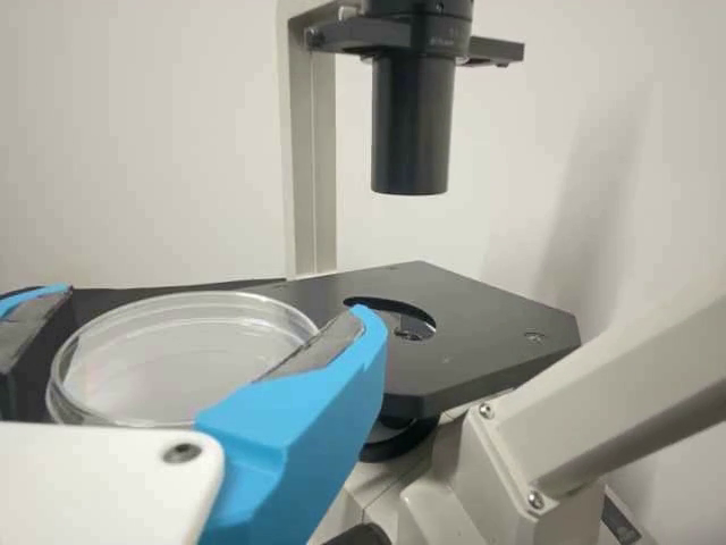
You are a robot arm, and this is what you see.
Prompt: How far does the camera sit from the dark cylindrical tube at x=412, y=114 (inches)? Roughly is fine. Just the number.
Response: 11

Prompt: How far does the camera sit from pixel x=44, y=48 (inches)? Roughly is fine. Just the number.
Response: 36

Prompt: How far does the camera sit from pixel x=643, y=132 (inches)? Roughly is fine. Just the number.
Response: 15

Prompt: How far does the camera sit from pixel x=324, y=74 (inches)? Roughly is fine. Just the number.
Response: 16

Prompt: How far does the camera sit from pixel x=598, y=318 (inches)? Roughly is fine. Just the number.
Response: 17

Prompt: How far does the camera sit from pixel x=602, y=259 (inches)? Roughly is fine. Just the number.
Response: 17

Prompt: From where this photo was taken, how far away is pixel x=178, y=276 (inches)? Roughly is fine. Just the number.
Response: 41

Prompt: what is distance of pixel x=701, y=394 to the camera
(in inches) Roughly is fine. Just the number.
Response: 6

